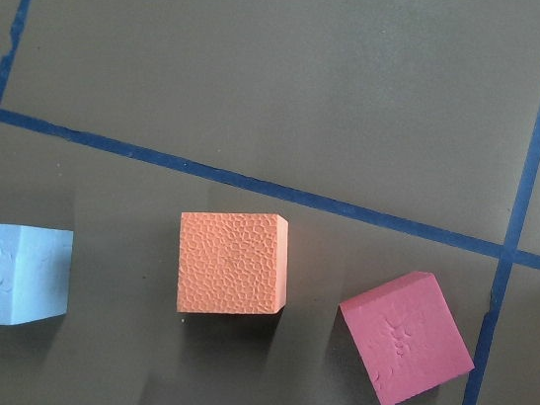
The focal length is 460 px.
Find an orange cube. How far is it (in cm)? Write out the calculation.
Location: (233, 253)
Endpoints: (231, 312), (233, 213)
Apparent size = sqrt((233 - 231)**2 + (312 - 213)**2) = 99 px
Actual size ~ 5.9 cm
Distance from the camera = focal length * actual size / apparent size = 460 * 5.9 / 99 = 27.4 cm
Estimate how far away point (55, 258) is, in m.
0.32
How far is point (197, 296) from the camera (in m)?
0.27
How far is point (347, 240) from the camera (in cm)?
33.2
